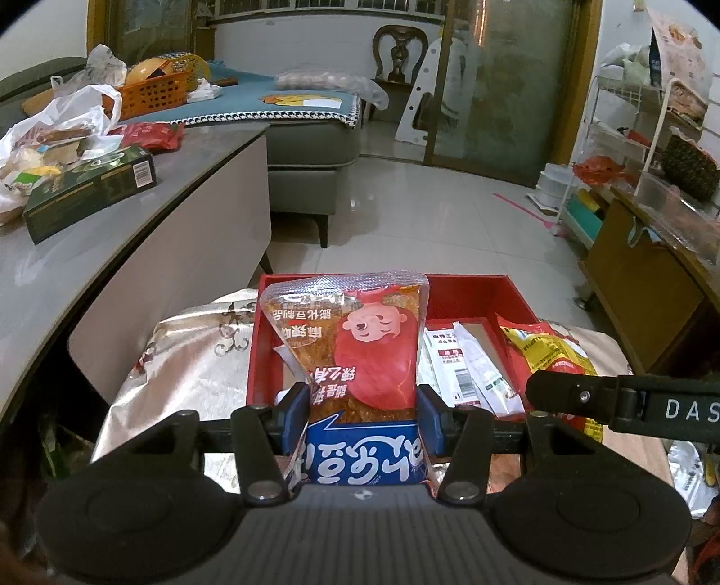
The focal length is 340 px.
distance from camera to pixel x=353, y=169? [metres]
1.510 m.
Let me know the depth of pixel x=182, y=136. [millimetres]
529 mm.
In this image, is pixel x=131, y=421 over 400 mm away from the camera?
Nope.
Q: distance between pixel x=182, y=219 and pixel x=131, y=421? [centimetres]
25.1 cm.
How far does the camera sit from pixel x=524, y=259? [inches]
41.6 in.
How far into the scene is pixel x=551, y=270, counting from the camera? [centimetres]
102.9 cm.
